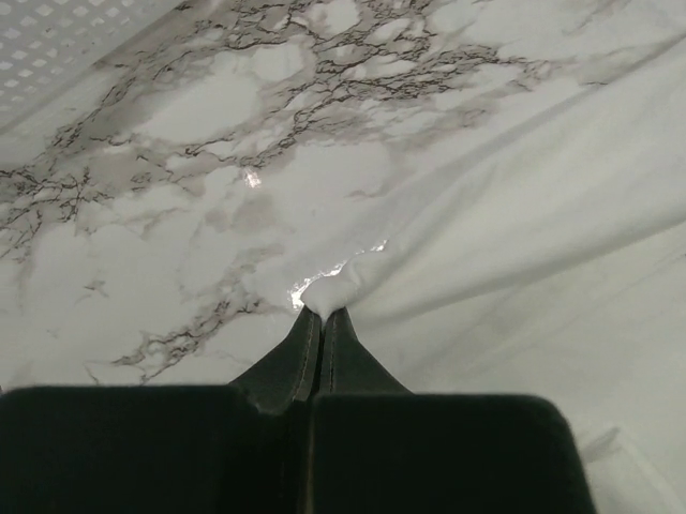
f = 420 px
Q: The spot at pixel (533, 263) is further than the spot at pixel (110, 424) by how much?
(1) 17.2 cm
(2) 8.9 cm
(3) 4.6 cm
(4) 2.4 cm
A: (1) 17.2 cm
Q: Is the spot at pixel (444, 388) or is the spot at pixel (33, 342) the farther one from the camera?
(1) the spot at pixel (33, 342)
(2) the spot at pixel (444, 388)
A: (1) the spot at pixel (33, 342)
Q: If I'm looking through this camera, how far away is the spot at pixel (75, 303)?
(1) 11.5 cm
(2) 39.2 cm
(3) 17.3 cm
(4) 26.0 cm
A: (4) 26.0 cm
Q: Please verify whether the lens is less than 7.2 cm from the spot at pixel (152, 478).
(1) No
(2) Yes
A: (2) Yes
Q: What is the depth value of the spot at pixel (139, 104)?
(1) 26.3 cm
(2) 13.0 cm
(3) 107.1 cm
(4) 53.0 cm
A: (1) 26.3 cm
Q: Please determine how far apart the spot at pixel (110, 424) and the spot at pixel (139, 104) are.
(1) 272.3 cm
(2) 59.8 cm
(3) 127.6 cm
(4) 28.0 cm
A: (4) 28.0 cm
